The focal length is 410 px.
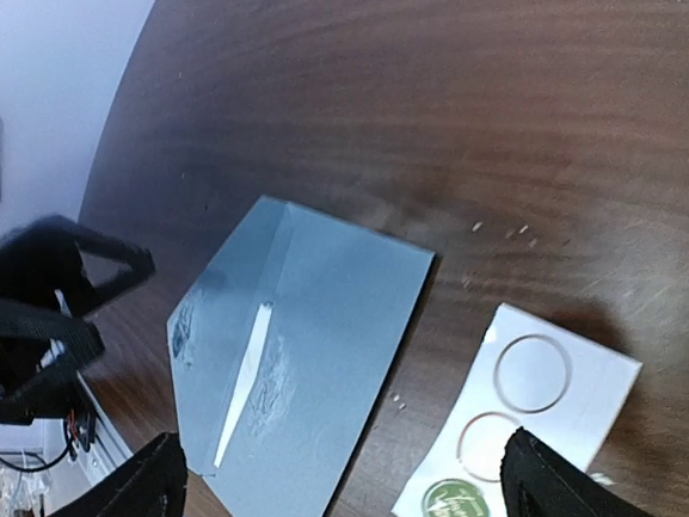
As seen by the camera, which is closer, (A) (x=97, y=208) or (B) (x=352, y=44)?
(B) (x=352, y=44)

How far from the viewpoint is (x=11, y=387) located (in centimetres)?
13.5

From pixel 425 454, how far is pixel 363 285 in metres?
0.090

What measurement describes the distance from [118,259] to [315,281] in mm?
111

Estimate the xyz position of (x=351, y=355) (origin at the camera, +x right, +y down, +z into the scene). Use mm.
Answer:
(4, 50, 205)

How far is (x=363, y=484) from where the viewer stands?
189mm

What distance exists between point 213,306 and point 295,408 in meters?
0.091

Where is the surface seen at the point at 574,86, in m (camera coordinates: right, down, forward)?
(0.107, -0.079, 0.155)

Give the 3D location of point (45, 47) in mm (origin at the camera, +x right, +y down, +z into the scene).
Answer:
(-521, -365, 503)

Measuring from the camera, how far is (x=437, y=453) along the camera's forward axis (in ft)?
0.555

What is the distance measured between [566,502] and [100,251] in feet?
0.744

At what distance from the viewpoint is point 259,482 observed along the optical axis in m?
0.229

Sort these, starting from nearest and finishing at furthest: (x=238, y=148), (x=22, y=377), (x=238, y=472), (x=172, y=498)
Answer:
(x=172, y=498) < (x=22, y=377) < (x=238, y=472) < (x=238, y=148)

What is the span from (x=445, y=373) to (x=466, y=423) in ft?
0.082

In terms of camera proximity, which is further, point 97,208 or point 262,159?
point 97,208

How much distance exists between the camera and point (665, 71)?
0.419ft

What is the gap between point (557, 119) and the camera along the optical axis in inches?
6.30

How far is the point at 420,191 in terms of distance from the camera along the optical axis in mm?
199

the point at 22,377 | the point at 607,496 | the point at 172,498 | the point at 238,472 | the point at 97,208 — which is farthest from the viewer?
the point at 97,208

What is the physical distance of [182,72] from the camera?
1.345 feet

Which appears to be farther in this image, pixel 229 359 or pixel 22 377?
pixel 229 359

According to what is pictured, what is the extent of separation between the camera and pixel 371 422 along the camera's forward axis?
0.194m

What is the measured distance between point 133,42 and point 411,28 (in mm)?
672
